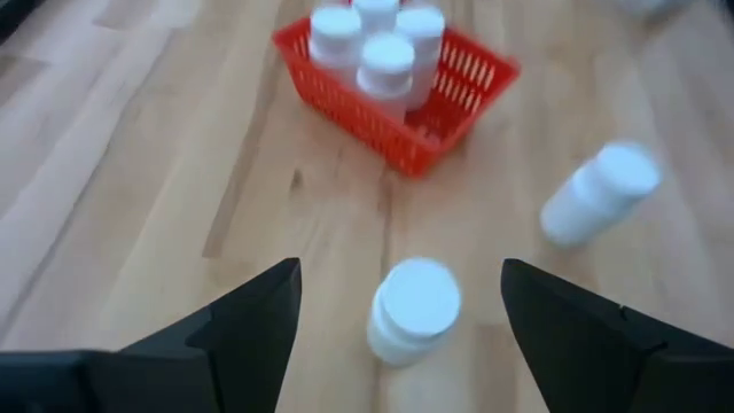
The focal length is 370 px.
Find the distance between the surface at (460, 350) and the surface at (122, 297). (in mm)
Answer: 207 mm.
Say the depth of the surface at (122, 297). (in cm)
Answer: 22.2 cm.
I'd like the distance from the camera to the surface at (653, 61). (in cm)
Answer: 38.4 cm.
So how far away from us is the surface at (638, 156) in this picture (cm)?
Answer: 21.9 cm.
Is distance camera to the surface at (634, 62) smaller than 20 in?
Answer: Yes.
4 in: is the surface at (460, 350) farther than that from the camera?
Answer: Yes.
